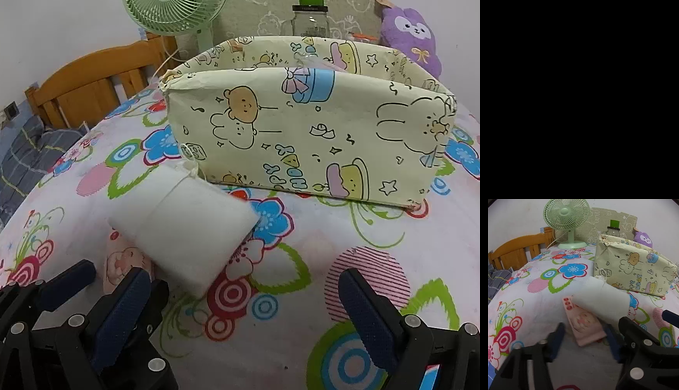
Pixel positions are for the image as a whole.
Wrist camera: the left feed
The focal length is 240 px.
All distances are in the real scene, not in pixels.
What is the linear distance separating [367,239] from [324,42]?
0.672 ft

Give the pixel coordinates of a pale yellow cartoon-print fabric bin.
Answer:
(307, 136)

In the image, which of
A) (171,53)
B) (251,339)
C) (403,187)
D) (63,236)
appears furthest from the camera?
(171,53)

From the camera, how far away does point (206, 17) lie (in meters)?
0.36

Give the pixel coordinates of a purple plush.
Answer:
[412,35]

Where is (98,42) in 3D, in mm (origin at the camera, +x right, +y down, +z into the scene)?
(-494, -535, 599)

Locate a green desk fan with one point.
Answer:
(176, 0)

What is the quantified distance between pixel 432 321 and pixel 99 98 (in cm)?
103.2

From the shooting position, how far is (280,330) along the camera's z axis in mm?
115

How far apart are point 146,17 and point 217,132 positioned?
1.297 ft

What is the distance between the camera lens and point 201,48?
470 millimetres

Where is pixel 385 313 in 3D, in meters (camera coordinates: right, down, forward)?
(0.054, 0.044, 0.068)

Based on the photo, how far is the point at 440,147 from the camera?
0.11 m

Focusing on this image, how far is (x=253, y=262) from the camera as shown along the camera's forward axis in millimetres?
148

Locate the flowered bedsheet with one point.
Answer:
(439, 256)

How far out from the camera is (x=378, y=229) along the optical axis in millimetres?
150

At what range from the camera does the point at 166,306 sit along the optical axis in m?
0.13

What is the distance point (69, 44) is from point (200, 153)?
94.9 cm

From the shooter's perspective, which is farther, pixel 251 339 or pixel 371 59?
pixel 371 59

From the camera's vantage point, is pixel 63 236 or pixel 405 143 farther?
pixel 63 236

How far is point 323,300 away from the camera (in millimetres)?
124
